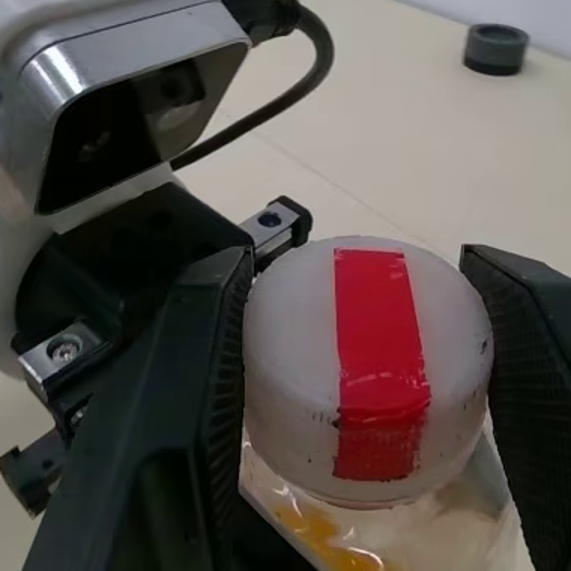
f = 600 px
How wide must the gripper open to fit around the white cap at (367,359)?
Approximately 3.3 cm.
The white cap at (367,359) — depth?
Approximately 7.9 cm.
